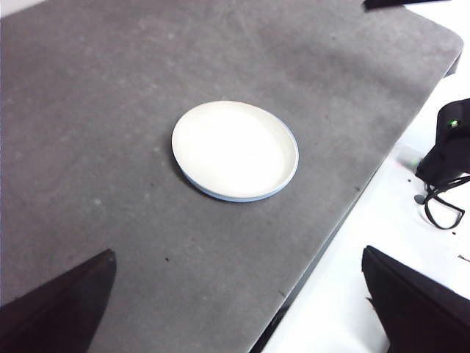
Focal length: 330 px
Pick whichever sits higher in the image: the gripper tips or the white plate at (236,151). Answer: In the image, the white plate at (236,151) appears higher than the gripper tips.
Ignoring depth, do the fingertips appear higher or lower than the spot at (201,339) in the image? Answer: The fingertips are higher in the image.
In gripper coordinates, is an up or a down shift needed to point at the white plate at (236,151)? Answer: The gripper should go down.
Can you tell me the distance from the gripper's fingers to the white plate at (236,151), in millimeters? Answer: The white plate at (236,151) is 441 millimetres away.
